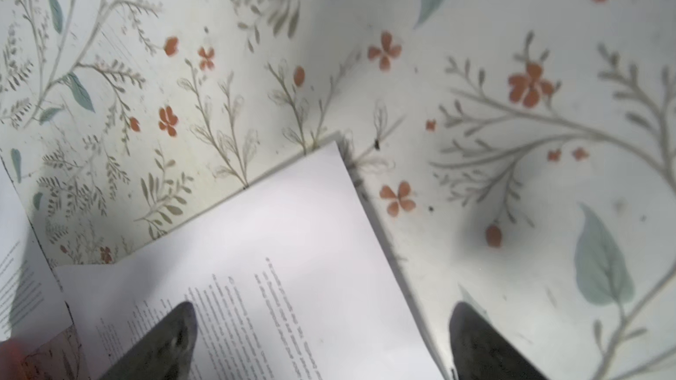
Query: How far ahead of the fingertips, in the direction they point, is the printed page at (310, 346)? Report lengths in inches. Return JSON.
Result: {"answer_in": 1.2}
